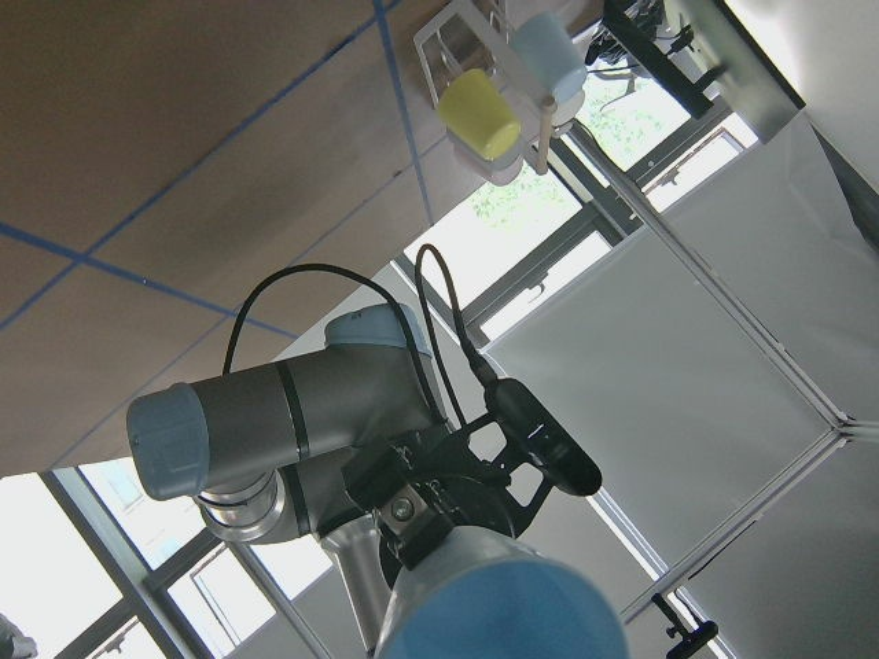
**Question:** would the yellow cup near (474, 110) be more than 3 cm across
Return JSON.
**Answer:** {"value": true}

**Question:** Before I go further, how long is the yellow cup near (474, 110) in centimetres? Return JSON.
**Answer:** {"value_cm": 10.1}

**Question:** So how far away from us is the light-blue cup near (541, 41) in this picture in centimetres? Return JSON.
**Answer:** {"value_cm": 74.1}

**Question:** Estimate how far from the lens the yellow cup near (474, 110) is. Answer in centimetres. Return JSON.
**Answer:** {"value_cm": 73.9}

